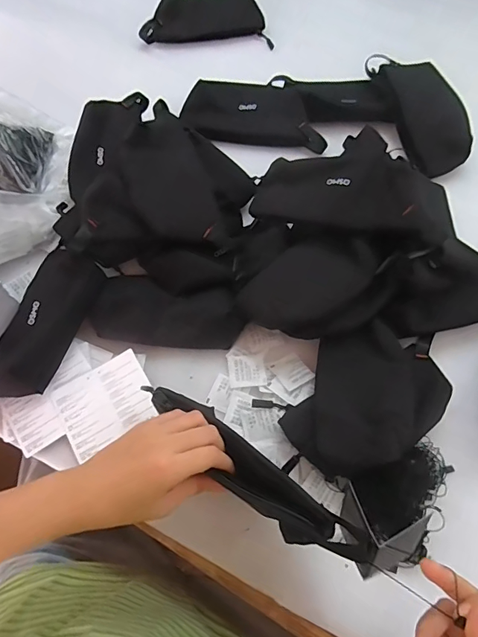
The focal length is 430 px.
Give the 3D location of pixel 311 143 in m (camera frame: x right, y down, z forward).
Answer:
(0.110, -0.267, 0.658)

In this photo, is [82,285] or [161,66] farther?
[161,66]

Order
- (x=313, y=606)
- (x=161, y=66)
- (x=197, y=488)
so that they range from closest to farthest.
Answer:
1. (x=197, y=488)
2. (x=313, y=606)
3. (x=161, y=66)

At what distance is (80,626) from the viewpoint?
36.5 centimetres

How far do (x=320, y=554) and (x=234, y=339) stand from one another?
9.54 inches

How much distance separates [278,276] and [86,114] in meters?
0.345

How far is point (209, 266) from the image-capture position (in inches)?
19.85

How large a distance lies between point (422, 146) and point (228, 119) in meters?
0.293

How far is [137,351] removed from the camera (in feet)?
1.654

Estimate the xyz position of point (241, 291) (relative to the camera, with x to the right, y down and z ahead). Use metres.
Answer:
(0.003, -0.031, 0.501)

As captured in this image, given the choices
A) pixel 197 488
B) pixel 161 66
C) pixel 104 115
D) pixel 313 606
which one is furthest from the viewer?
pixel 161 66

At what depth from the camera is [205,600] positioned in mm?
466

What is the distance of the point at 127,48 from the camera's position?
28.88 inches

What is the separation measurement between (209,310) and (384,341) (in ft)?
0.661

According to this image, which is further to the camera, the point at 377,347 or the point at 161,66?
the point at 161,66

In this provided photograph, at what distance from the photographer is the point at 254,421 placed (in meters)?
0.475

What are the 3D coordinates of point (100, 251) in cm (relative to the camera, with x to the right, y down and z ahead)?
(-15.9, -7.7, 49.7)

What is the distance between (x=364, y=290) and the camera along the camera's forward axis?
48.0cm

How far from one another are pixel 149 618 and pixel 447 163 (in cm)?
67.8

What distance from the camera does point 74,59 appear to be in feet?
2.285

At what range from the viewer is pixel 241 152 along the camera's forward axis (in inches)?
25.12

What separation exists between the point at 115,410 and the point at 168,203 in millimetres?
246

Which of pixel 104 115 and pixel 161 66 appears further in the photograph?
pixel 161 66
